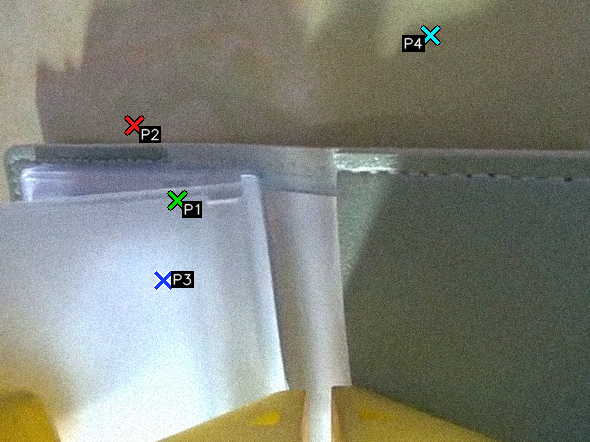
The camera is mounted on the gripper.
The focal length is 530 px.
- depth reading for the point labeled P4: 7 cm.
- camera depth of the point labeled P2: 11 cm.
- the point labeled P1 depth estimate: 9 cm.
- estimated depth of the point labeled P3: 9 cm.
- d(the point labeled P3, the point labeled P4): 6 cm.
